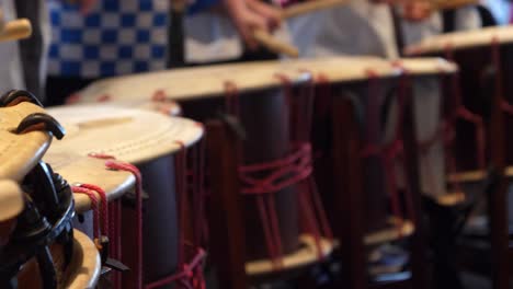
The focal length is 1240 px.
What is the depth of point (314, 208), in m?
3.425
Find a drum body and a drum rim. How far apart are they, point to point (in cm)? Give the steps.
Drum body: pixel (259, 149), depth ≈ 308.4 cm
Drum rim: pixel (203, 92), depth ≈ 298.8 cm
Gap in the image plane ≈ 19.3 cm
Depth gap = 308.4 - 298.8 = 9.6 cm
Distance = √(gap in the image plane² + depth gap²) = √(19.3² + 9.6²) = 21.6 cm
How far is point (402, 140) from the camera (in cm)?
353.4
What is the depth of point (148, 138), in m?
2.374
